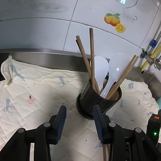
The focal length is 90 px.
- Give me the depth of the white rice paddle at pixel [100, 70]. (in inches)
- 10.3 inches
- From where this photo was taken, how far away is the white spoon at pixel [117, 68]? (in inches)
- 10.1 inches
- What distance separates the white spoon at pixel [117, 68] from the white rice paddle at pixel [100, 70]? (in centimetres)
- 5.3 centimetres
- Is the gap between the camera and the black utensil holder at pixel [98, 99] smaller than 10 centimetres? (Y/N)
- N
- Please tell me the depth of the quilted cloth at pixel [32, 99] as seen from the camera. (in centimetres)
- 25.5 centimetres
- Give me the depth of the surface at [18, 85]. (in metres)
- 0.267 metres
